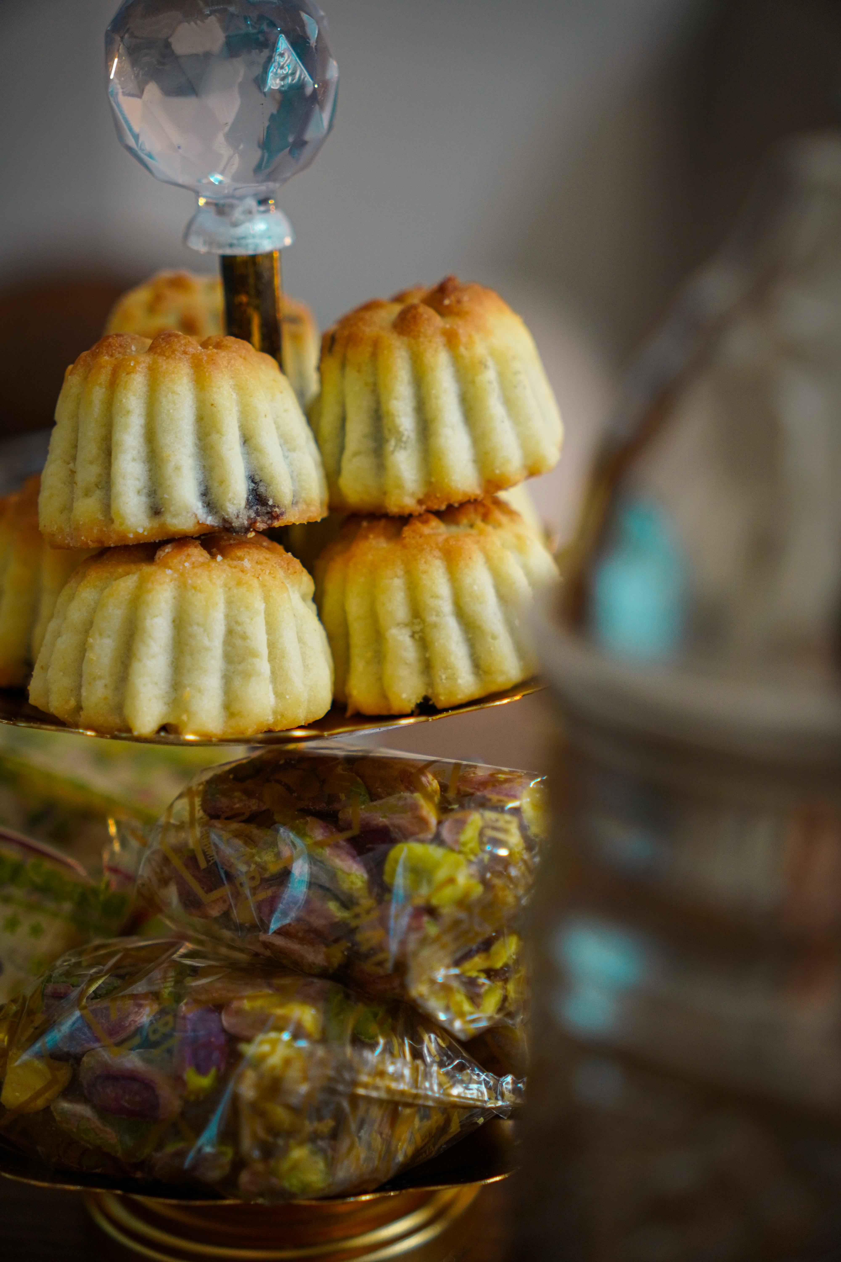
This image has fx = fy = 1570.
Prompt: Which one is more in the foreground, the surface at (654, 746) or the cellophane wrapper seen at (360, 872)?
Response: The surface at (654, 746)

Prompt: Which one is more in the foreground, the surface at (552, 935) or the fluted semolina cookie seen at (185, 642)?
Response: The surface at (552, 935)

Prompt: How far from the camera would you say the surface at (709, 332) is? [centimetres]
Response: 15.8 centimetres

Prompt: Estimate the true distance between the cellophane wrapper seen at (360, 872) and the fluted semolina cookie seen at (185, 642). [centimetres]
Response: 4.3 centimetres

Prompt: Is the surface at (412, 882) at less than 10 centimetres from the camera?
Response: No

